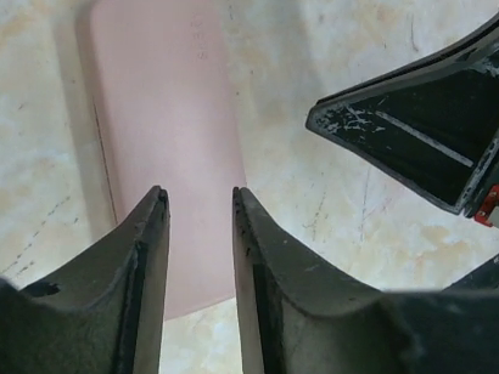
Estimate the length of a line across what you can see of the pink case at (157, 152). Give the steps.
Real size ≈ 7.4 cm
Edges: (106, 163), (237, 137)
Size in the image = √((237 - 106)² + (163 - 137)²) = 134 px
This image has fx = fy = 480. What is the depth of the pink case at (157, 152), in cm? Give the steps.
Distance from the camera = focal length × real size / size in the image = 480 × 7.4 / 134 = 26.5 cm
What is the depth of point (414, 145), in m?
0.211
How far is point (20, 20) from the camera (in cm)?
23.3
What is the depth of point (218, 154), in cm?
26.2
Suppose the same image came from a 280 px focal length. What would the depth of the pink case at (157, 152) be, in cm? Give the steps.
Distance from the camera = focal length × real size / size in the image = 280 × 7.4 / 134 = 15.5 cm
